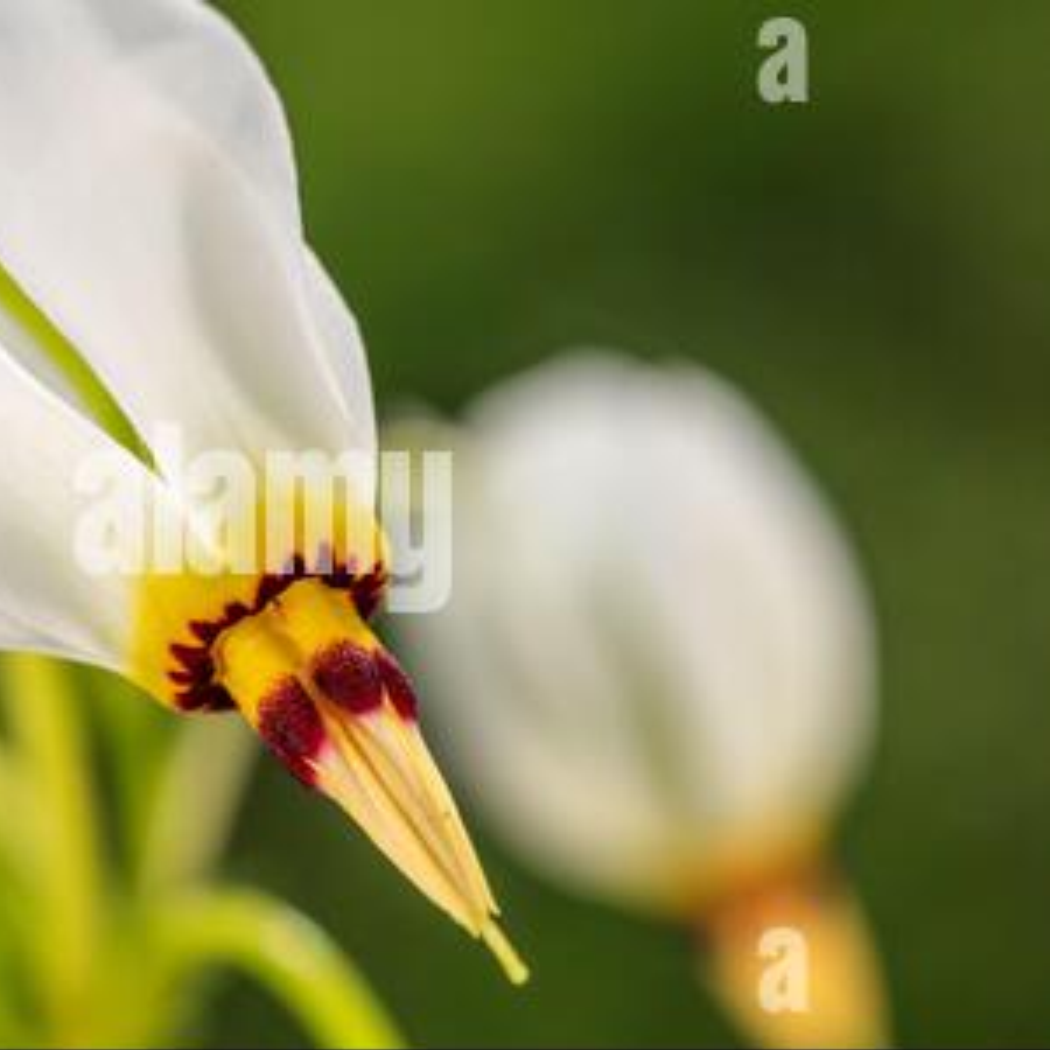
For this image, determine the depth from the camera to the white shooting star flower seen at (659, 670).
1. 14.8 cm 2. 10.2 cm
1.
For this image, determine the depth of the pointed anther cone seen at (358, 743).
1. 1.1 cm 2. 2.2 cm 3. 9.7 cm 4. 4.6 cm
3.
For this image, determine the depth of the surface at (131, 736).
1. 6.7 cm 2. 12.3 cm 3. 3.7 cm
2.
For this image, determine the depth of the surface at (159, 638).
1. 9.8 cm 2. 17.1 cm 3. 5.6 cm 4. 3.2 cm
1.
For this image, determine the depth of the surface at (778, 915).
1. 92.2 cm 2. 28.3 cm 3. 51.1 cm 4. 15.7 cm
4.
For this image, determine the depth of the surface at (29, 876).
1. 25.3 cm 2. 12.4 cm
2.
